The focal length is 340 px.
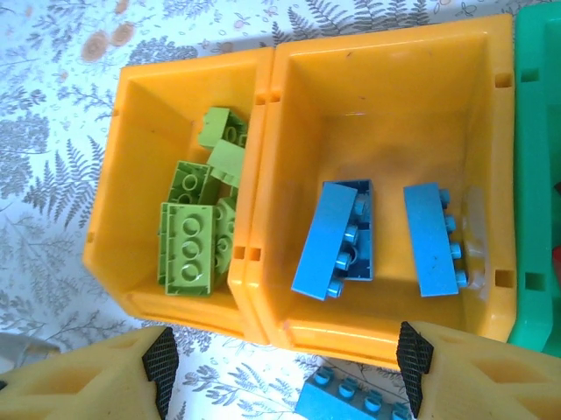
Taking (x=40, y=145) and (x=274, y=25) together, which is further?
(x=40, y=145)

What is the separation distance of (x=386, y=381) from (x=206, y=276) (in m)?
0.137

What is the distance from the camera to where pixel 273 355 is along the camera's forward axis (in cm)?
24.6

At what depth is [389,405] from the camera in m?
0.208

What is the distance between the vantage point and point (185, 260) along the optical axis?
0.239 meters

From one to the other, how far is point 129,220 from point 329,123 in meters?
0.164

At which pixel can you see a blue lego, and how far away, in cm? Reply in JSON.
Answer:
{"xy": [351, 405], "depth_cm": 19.3}

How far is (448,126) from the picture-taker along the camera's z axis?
22.9 centimetres

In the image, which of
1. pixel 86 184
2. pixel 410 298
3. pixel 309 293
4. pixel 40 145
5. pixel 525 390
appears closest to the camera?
pixel 525 390

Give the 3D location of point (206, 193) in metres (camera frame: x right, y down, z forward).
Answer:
(-0.059, -0.012, 0.264)

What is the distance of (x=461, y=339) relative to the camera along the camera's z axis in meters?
0.078

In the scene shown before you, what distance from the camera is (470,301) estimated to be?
7.06 inches

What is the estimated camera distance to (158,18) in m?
0.356

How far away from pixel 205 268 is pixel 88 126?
23.8 centimetres

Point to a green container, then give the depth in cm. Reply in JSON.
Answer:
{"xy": [536, 175], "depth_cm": 14.0}

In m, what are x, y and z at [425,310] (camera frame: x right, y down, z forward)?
(0.089, 0.063, 0.213)

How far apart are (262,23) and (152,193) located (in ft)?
0.593

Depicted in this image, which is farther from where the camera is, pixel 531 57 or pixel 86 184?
pixel 86 184

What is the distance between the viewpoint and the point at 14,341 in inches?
8.02
